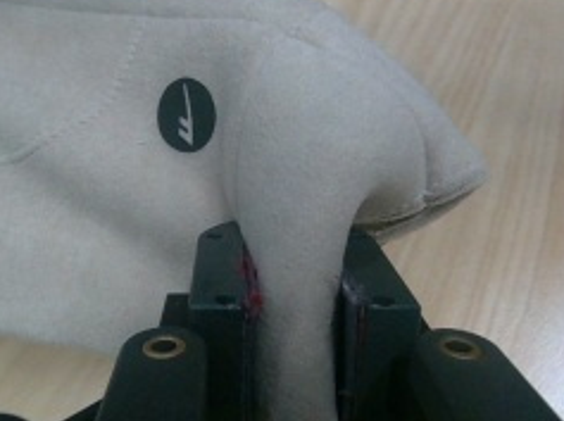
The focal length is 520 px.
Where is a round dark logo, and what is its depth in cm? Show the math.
Pixel: (186, 112)
Opposite edges: (186, 79), (186, 151)
Span in pixels = 151 - 79 = 72 px
Real span ≈ 1.6 cm
Depth = focal length × real span / span in pixels = 520 × 1.6 / 72 = 11.6 cm
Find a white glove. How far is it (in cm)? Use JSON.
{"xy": [63, 122], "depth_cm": 12.8}
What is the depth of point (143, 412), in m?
0.059
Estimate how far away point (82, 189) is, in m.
0.130
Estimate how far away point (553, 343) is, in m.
0.167
